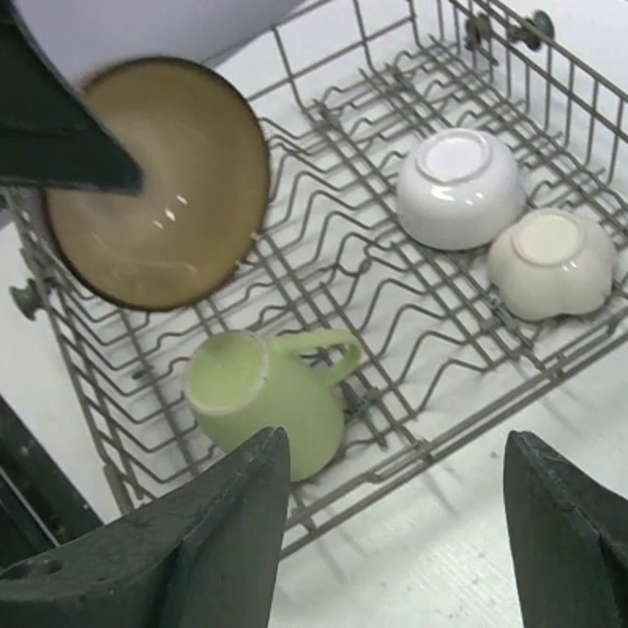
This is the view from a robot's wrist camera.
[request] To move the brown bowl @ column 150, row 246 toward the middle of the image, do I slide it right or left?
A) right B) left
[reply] A)
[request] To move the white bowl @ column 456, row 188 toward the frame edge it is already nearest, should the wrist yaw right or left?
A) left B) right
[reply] A)
